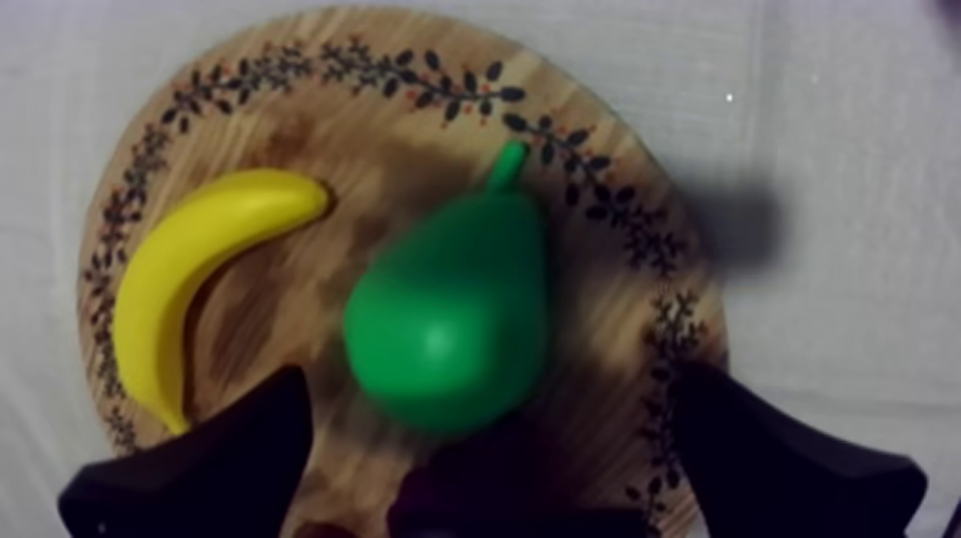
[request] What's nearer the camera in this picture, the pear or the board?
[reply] the pear
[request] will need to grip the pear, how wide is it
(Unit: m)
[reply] about 0.076 metres
